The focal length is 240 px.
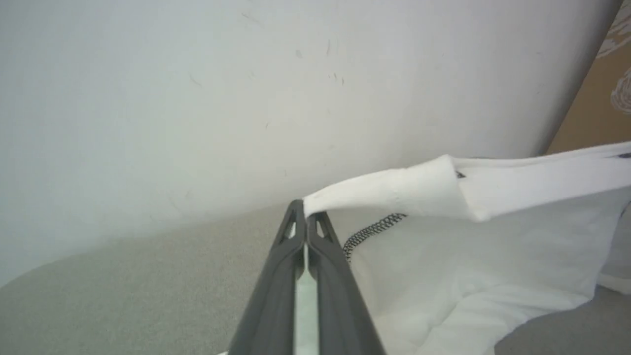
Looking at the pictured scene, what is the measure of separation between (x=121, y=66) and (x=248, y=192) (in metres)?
0.354

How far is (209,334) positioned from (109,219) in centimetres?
45.2

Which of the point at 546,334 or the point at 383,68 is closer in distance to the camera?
the point at 546,334

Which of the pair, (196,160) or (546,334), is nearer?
(546,334)

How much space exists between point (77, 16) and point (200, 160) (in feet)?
1.008

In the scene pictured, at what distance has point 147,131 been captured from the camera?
1.571 ft

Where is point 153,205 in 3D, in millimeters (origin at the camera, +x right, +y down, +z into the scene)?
(-367, 79, 564)

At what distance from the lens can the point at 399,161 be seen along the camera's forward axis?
27.71 inches

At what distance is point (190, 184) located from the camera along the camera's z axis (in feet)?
1.846

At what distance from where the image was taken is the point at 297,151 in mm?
597

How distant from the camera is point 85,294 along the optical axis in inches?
12.70

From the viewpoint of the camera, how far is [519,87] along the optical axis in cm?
69.2

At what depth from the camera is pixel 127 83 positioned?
42.9 centimetres

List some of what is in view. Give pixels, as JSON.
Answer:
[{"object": "brown board", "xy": [601, 99]}, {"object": "garment", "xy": [469, 257]}]

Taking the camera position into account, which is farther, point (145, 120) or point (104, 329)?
point (145, 120)

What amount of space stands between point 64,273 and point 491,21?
97.1 cm

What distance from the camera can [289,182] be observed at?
0.636m

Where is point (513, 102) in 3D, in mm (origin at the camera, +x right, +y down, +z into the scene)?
(600, -207, 715)
